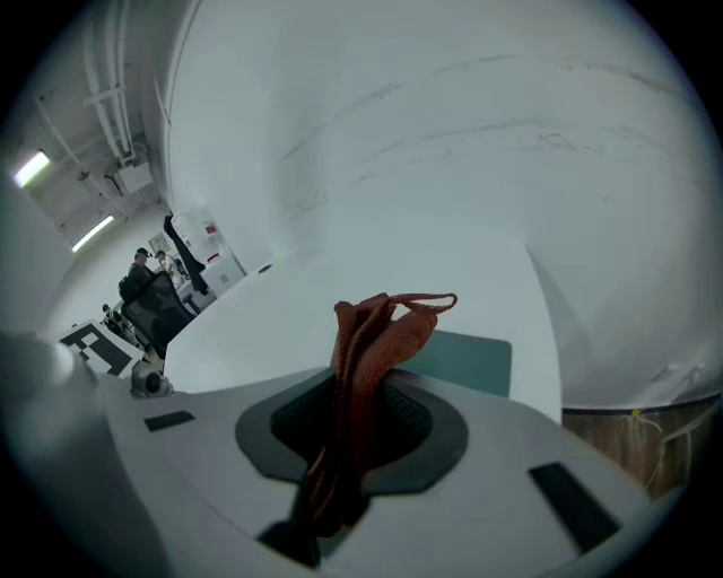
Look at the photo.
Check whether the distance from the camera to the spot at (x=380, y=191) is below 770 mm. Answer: yes
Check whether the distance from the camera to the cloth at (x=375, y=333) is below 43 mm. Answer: no
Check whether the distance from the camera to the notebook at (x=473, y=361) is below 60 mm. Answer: no
